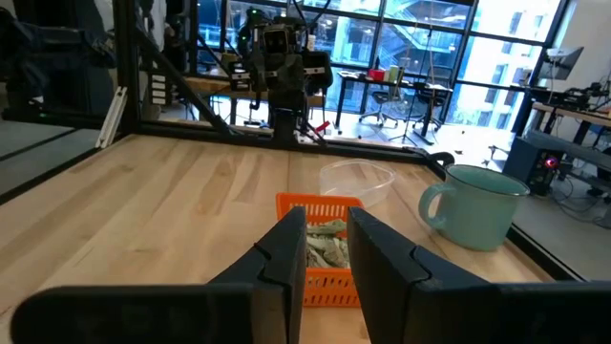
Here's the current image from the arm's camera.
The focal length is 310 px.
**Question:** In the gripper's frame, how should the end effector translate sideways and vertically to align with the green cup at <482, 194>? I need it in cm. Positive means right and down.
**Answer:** 23, 12

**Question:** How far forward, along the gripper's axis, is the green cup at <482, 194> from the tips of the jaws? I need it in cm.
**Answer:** 28

